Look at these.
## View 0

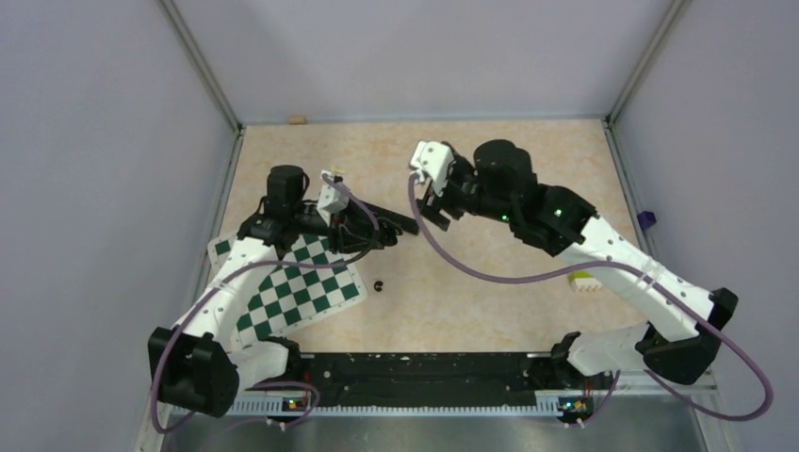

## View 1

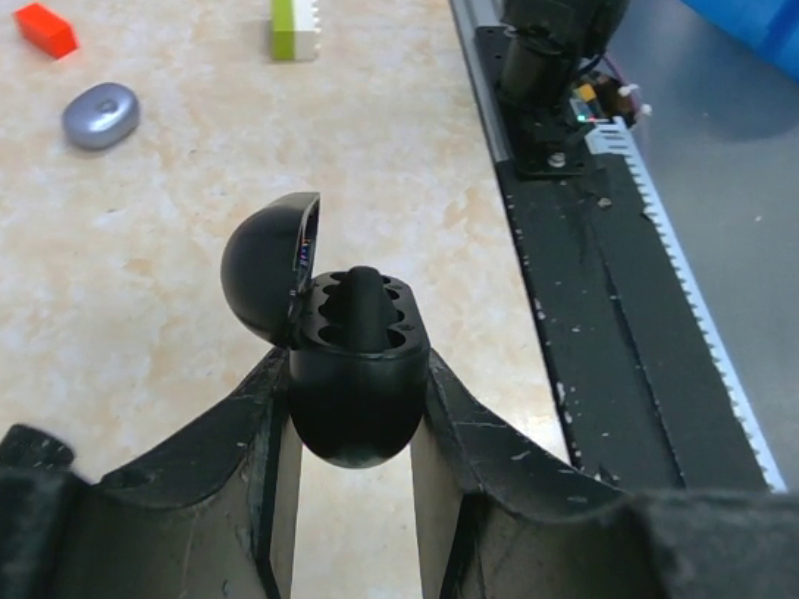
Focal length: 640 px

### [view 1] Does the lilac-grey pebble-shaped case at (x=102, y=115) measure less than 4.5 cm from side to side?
No

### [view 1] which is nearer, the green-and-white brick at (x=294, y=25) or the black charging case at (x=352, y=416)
The black charging case is closest.

